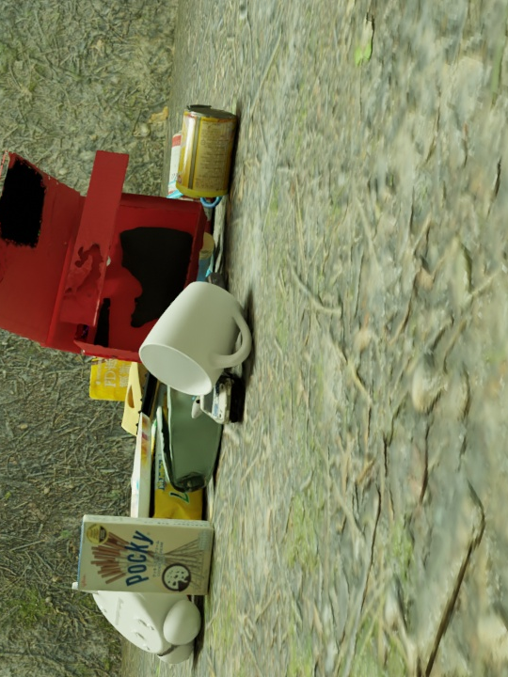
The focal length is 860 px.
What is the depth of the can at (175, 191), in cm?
125.8
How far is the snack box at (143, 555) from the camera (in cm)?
98.5
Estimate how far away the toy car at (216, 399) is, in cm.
89.1
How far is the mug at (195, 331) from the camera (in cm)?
84.8
